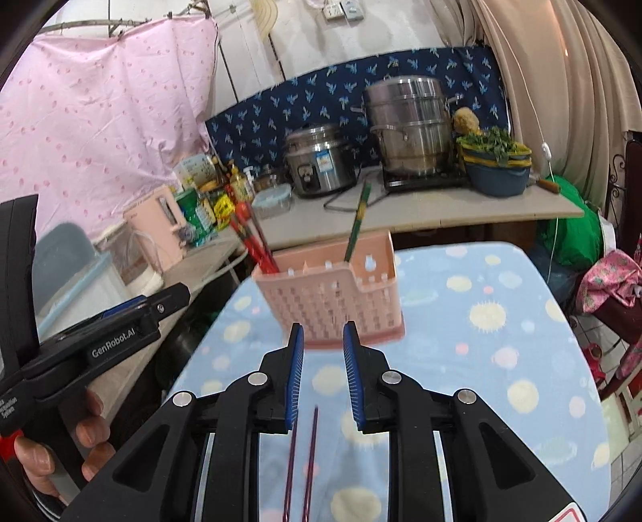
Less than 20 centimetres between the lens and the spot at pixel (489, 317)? No
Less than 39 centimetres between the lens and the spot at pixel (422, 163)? No
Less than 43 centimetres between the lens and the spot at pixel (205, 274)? No
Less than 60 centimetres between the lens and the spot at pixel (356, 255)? Yes
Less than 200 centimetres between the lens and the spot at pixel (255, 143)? Yes
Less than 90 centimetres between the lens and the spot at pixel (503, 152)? Yes
